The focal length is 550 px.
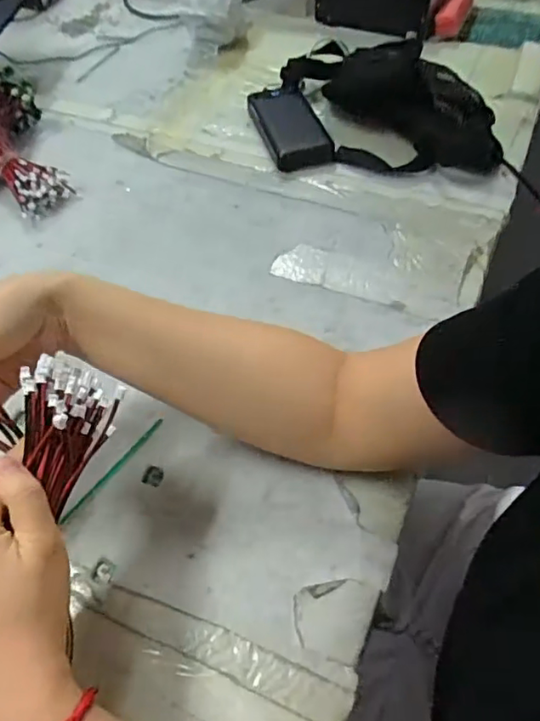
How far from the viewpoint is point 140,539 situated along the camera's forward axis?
42.6 centimetres

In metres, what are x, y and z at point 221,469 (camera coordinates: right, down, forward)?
(-0.040, 0.090, 0.456)

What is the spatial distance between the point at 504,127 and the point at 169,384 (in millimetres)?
613

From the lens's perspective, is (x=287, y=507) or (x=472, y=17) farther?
(x=472, y=17)

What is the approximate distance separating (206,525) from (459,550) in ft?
1.106

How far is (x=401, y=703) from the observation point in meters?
0.551

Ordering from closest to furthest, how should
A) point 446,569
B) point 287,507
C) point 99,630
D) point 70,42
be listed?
point 99,630
point 287,507
point 446,569
point 70,42

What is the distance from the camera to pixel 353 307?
21.85 inches

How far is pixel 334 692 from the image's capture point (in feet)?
1.200

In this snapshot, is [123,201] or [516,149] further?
[516,149]

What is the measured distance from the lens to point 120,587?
40.4 cm

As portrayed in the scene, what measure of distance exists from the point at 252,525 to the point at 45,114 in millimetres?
649

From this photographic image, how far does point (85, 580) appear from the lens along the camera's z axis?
1.342ft

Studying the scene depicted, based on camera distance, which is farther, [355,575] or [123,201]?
[123,201]

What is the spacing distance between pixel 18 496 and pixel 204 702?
191 millimetres

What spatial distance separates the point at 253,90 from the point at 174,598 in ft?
2.296

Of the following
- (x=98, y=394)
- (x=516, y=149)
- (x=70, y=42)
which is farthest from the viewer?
(x=70, y=42)

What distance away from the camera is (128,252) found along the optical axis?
2.013 feet

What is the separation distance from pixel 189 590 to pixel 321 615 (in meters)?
0.096

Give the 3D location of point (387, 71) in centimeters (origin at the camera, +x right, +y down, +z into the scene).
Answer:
(15.4, -37.9, 72.9)

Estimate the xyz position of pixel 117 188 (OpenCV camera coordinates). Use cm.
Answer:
(-19.0, -21.4, 67.9)

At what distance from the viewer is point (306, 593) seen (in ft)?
1.304

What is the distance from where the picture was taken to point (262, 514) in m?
0.436
